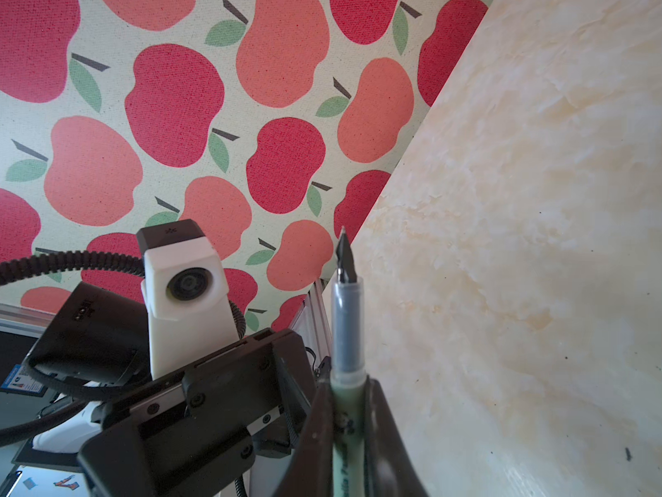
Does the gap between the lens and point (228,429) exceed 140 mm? yes
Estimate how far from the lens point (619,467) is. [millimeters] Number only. 166
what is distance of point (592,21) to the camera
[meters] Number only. 0.269
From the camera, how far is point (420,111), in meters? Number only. 0.556
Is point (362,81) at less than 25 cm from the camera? no
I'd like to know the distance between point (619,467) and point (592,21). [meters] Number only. 0.382
